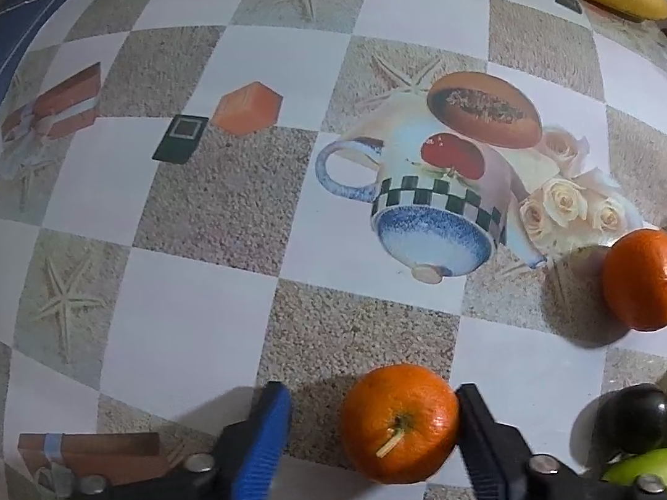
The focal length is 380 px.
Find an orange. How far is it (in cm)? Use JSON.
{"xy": [400, 416], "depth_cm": 9.9}
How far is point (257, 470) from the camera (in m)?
0.080
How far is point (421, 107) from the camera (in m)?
0.147
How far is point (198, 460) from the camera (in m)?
0.073
